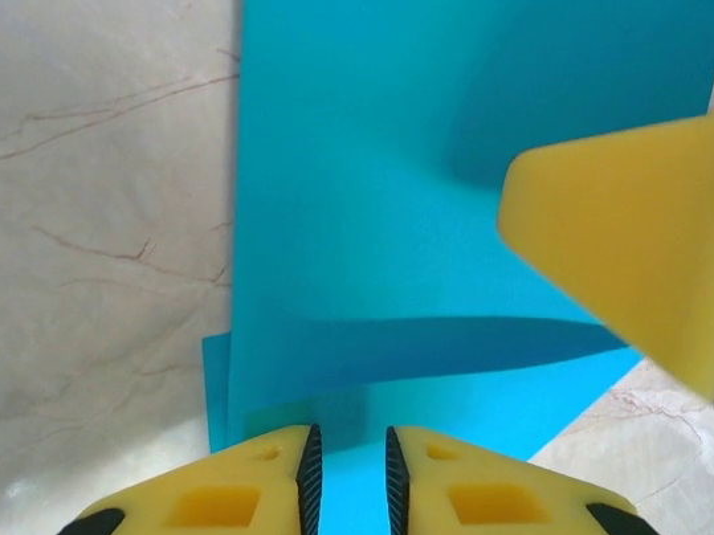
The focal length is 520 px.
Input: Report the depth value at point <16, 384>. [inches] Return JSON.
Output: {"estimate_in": 3.4}
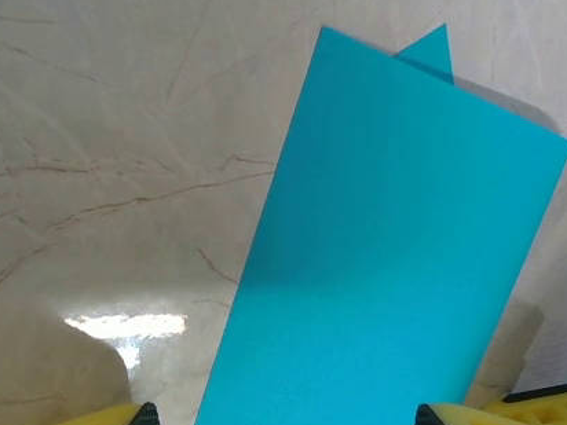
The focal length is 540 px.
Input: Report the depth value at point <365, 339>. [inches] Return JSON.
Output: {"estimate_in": 5.1}
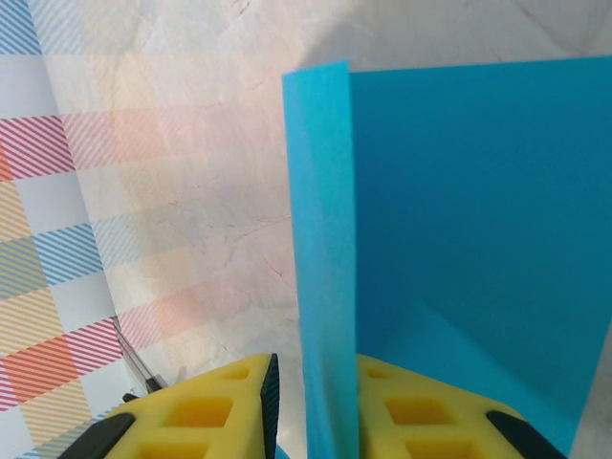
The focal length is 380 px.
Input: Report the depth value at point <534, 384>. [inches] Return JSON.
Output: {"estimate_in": 3.4}
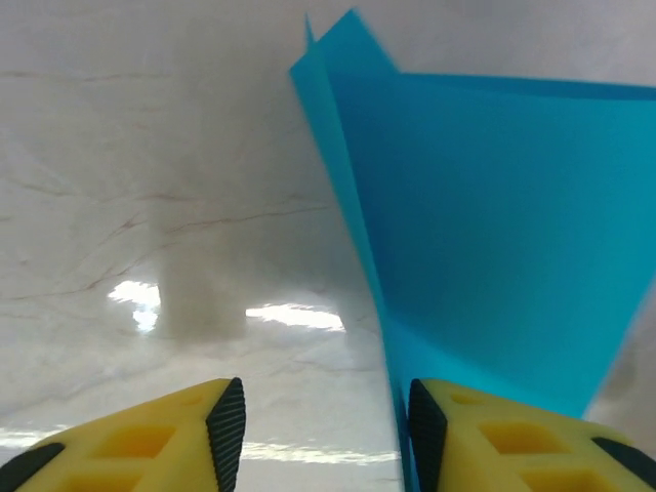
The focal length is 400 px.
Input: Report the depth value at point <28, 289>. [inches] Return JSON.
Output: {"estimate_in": 3.7}
